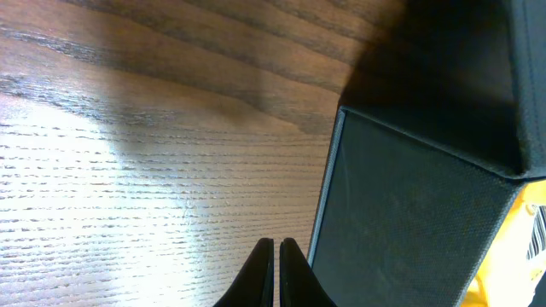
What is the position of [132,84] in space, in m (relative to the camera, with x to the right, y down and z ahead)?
(-0.052, -0.025, 0.099)

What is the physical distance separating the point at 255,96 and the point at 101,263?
101 millimetres

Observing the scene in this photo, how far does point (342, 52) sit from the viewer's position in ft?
0.419

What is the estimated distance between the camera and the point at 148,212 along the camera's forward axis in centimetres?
12.2

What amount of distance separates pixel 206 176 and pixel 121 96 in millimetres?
47

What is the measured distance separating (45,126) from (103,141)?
0.69 inches

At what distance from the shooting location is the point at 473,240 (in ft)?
0.278

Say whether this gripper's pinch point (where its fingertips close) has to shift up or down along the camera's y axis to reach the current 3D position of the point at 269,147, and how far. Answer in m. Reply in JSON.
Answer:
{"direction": "up", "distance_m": 0.037}

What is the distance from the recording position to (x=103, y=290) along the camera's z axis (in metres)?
0.128

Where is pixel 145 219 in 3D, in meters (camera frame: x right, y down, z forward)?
(-0.058, 0.029, 0.122)

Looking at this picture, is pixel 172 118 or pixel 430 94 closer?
pixel 172 118

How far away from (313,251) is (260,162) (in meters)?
0.072

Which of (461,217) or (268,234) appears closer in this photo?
(461,217)

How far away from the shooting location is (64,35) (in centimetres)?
8.6

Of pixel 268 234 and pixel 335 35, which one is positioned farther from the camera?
pixel 268 234

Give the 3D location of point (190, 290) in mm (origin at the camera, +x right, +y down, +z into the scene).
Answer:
(-46, 74, 150)

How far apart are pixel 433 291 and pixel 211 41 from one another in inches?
4.82

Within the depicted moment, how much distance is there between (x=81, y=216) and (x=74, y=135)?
3.5 centimetres

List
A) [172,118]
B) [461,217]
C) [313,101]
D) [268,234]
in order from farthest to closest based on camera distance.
[268,234] > [313,101] > [172,118] > [461,217]

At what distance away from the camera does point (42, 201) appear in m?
0.103

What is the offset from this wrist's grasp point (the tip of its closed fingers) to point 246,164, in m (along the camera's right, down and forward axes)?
(-0.013, -0.029, 0.036)

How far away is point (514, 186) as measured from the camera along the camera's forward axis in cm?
7.5

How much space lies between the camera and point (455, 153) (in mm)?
87

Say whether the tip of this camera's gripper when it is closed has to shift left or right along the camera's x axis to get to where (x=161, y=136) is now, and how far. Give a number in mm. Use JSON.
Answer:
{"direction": "left", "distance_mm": 45}

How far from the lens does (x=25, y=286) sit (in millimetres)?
113

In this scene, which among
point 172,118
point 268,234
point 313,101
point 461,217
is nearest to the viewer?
point 461,217

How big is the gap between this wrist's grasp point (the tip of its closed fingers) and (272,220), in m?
0.057
